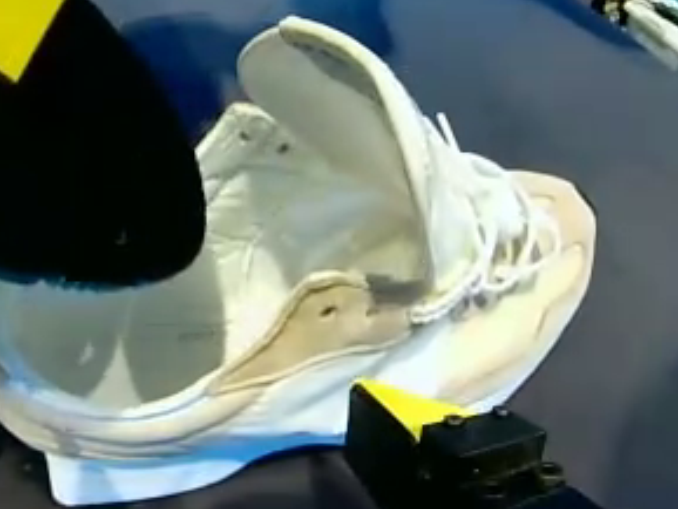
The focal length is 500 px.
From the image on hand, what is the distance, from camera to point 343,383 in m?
0.153

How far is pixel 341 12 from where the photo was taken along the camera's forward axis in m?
0.461

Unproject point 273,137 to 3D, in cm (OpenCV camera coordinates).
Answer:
(-2.2, -4.0, 16.5)

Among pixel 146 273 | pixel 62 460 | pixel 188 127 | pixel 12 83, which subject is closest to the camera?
pixel 12 83

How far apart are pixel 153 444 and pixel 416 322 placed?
0.086 m

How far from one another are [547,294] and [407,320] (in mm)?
90

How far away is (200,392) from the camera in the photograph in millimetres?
129

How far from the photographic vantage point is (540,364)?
0.242m

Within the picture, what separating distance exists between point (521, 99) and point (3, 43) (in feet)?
1.280

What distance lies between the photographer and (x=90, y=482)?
0.168 metres

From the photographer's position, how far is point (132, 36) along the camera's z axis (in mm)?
426

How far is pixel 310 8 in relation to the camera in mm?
466

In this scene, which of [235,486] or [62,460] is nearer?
[62,460]

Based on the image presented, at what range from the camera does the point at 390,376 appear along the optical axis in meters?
0.171

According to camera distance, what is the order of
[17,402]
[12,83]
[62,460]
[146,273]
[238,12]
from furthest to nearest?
[238,12]
[62,460]
[17,402]
[146,273]
[12,83]

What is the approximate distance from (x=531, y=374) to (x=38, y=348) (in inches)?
8.78

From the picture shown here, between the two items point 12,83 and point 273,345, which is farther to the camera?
point 273,345

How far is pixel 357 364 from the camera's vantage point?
0.148m

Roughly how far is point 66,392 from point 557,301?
0.628 feet

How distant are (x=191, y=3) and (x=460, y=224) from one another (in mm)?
453

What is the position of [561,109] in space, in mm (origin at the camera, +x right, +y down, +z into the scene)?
(196, -111, 378)

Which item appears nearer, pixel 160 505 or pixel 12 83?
pixel 12 83

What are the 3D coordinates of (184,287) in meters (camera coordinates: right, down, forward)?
(-0.059, 0.013, 0.183)
